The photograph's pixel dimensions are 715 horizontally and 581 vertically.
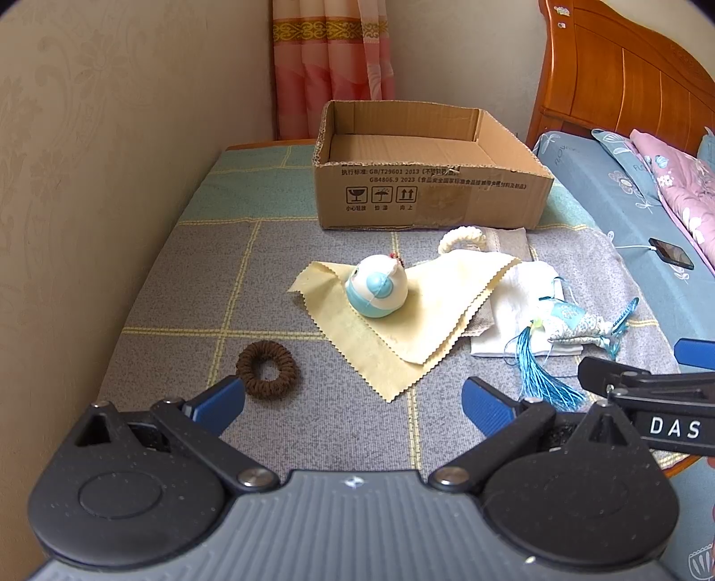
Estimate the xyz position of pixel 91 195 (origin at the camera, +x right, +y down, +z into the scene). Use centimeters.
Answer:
(-23.5, -9.4, 21.8)

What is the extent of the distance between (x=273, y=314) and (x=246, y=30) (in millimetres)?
629

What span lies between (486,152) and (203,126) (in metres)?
0.43

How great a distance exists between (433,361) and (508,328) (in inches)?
2.70

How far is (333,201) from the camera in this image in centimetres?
31.1

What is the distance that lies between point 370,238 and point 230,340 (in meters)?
0.17

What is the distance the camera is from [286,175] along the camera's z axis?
0.42m

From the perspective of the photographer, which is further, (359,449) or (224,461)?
(359,449)

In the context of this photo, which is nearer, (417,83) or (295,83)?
(295,83)

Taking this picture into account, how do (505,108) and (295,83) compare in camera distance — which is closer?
(295,83)

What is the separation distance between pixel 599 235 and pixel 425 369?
31.6 cm

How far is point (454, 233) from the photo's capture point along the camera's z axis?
0.912 ft

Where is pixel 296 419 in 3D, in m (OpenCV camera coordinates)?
(-0.038, 0.080, 0.212)

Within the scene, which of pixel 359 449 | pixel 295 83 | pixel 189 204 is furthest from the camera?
pixel 295 83

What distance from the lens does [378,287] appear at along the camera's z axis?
22.8 cm

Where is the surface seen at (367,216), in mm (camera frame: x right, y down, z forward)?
(13, -84, 326)

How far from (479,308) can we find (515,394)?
0.07m

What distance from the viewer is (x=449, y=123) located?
47.0 centimetres

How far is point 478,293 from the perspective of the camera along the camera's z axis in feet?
0.79

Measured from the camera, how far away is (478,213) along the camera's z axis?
32.4cm

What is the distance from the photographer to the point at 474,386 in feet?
0.42

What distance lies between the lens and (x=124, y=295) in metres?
0.28

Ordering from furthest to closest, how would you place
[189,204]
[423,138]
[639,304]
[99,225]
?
[423,138]
[189,204]
[639,304]
[99,225]
